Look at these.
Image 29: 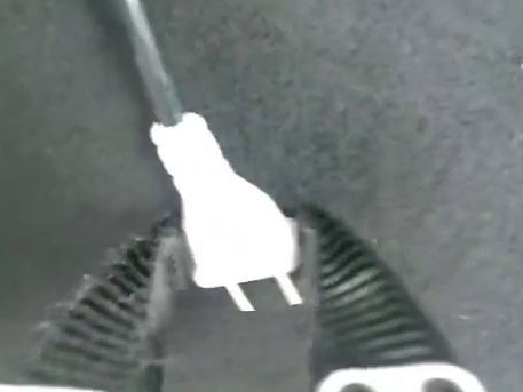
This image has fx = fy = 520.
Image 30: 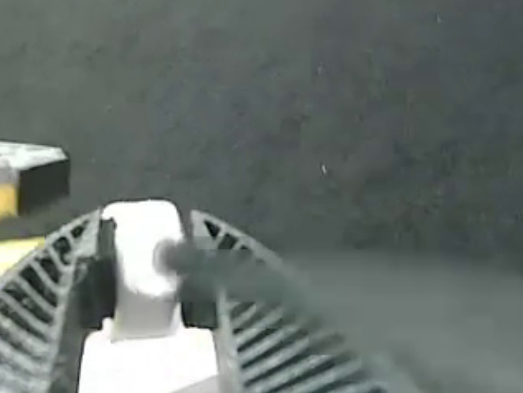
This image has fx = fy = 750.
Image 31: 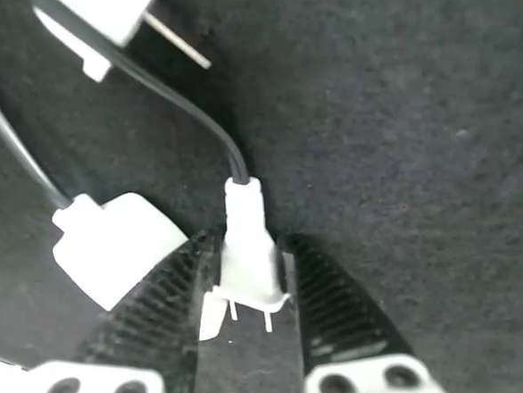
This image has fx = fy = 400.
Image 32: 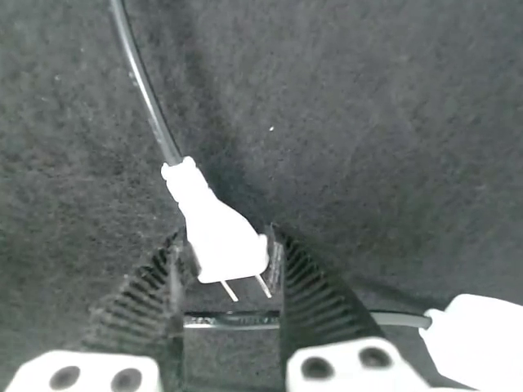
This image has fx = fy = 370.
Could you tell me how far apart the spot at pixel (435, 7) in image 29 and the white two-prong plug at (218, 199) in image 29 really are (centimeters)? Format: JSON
{"answer_cm": 5.8}
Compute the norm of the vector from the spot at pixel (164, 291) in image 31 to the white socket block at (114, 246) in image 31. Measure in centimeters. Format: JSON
{"answer_cm": 2.8}
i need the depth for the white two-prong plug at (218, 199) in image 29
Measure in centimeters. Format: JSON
{"answer_cm": 11.2}
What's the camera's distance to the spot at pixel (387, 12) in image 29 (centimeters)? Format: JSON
{"answer_cm": 9.9}
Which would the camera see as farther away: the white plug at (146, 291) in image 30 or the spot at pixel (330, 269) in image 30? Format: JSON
{"answer": "spot at pixel (330, 269) in image 30"}
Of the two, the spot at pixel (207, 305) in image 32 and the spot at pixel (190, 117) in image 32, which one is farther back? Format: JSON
{"answer": "spot at pixel (207, 305) in image 32"}
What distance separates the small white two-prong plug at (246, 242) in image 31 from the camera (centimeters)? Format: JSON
{"answer_cm": 11.6}
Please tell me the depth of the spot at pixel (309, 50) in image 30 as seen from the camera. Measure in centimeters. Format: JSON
{"answer_cm": 34.0}
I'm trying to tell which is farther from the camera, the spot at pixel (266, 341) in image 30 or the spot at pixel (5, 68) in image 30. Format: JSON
{"answer": "spot at pixel (5, 68) in image 30"}
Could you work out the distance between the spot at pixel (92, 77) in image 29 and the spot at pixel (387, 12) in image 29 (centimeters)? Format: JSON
{"answer_cm": 6.0}
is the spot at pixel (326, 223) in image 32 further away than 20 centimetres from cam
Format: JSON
{"answer": false}
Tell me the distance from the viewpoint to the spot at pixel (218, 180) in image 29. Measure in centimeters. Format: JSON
{"answer_cm": 11.2}
